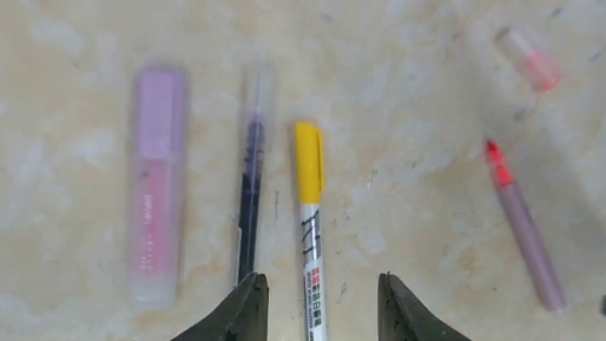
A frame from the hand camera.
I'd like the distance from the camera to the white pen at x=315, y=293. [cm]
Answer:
26.2
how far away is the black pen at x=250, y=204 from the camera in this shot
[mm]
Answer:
258
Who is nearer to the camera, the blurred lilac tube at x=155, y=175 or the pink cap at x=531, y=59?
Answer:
blurred lilac tube
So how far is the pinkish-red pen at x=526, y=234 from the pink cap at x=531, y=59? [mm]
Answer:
98
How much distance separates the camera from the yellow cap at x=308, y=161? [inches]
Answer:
10.2
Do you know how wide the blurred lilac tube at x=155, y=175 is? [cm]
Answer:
2.4
